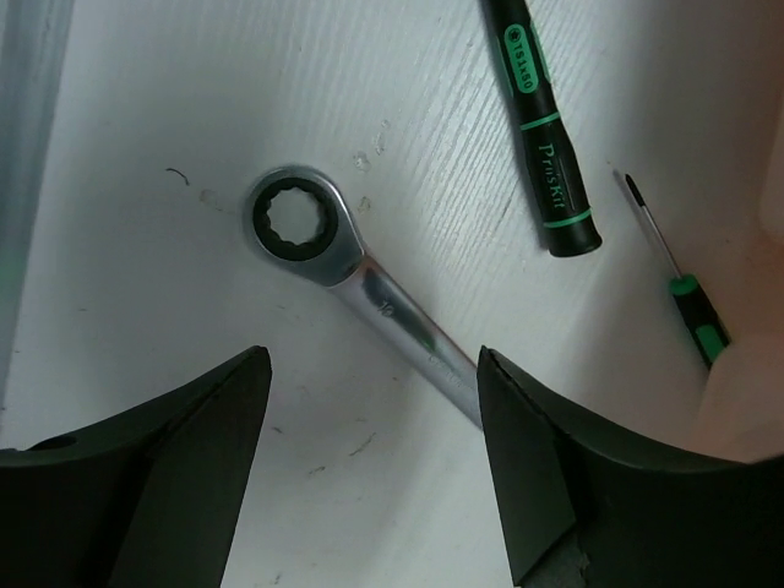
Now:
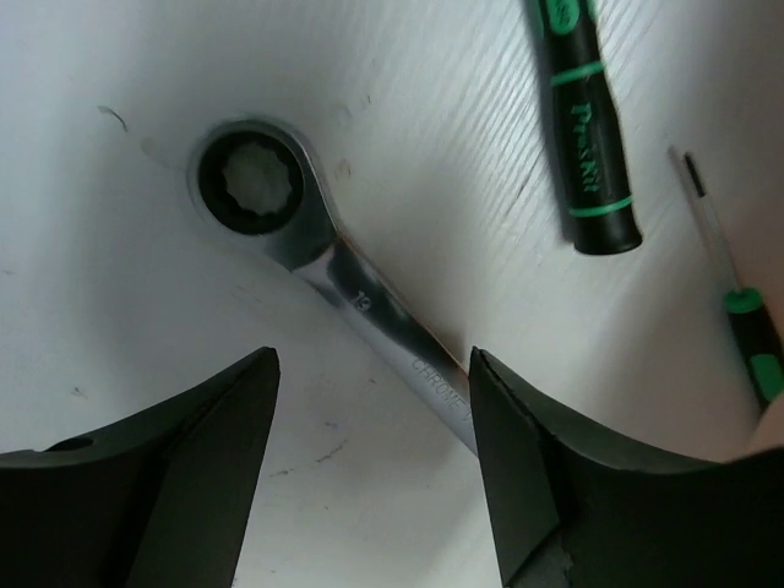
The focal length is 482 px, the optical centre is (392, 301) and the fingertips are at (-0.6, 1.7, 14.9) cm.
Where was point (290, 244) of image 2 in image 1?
[326, 267]
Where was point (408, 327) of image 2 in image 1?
[424, 329]
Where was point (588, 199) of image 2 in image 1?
[558, 213]
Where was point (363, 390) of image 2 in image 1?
[388, 387]
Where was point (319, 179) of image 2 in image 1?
[348, 213]
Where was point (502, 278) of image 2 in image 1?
[496, 282]
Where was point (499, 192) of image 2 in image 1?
[487, 214]
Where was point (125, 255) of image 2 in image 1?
[185, 286]
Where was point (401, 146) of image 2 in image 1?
[409, 183]
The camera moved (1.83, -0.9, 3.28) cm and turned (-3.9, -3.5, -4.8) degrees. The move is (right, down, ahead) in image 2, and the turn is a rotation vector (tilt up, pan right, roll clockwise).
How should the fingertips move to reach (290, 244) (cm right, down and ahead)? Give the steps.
Match in image 1: (326, 267)
Lens distortion: small
Without the rotation = (326, 267) rotated by (3.9, 3.5, 4.8) degrees = (360, 230)
Parallax in x = 360 - 290 = 70 px
Pixels from centre = 360 - 392 = -32 px
Depth = (focal length * move right - pixels from centre * move ahead) / parallax = (482 * 1.83 - (-32) * 3.28) / 70 = (882.06 - (-104.96)) / 70 = 987.02 / 70 = 14.1 cm
Right of the camera = (x - centre x) * depth / focal length = (290 - 392) * 14.1 / 482 = -3.0 cm
Down from the camera = (y - centre y) * depth / focal length = (244 - 301) * 14.1 / 482 = -1.7 cm
Offset = (right, down, depth) - fingertips = (-3.0, -1.7, 14.1) - (-0.6, 1.7, 14.9) = (-2.4, -3.4, -0.8) cm
Between the fingers? no
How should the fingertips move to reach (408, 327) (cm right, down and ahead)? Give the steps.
Match in image 1: (424, 329)
Lens distortion: small
Without the rotation = (424, 329) rotated by (3.9, 3.5, 4.8) degrees = (453, 300)
Parallax in x = 453 - 408 = 45 px
Pixels from centre = 453 - 392 = 61 px
Depth = (focal length * move right - pixels from centre * move ahead) / parallax = (482 * 1.83 - 61 * 3.28) / 45 = (882.06 - 200.08) / 45 = 681.98 / 45 = 15.2 cm
Right of the camera = (x - centre x) * depth / focal length = (408 - 392) * 15.2 / 482 = 0.5 cm
Down from the camera = (y - centre y) * depth / focal length = (327 - 301) * 15.2 / 482 = 0.8 cm
Offset = (right, down, depth) - fingertips = (0.5, 0.8, 15.2) - (-0.6, 1.7, 14.9) = (1.1, -0.9, 0.3) cm
Between the fingers? maybe
